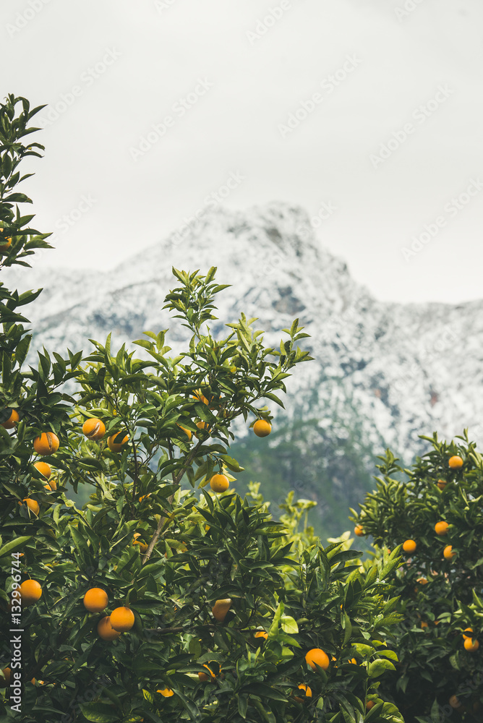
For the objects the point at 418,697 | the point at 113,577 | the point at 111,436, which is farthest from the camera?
the point at 418,697

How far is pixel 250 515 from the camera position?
285 cm

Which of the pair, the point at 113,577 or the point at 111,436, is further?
the point at 111,436

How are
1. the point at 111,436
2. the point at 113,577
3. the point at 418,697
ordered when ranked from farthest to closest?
the point at 418,697
the point at 111,436
the point at 113,577

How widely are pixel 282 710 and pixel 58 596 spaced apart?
136 centimetres

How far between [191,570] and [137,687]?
1.91 feet

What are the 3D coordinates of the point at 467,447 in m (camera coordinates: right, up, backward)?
(2.49, -0.95, -5.81)

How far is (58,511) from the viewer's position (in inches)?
120

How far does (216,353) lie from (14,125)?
1805 millimetres

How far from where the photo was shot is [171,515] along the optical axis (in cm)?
298

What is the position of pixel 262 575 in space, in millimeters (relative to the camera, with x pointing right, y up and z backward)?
(106, -1062, -2615)

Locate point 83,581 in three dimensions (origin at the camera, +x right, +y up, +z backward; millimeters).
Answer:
(-757, -1054, -2527)

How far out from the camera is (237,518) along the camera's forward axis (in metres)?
2.77

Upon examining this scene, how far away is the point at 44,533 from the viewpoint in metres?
2.67

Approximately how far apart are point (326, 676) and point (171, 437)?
1431mm

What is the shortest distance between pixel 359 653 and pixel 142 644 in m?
1.10

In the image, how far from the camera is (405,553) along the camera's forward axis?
17.6ft

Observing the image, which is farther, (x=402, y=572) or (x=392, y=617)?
(x=402, y=572)

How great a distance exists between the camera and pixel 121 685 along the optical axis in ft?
7.93

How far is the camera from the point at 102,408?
3221 mm

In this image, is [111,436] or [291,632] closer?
[291,632]

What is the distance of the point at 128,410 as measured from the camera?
2.86 meters

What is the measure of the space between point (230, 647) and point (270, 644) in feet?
1.16
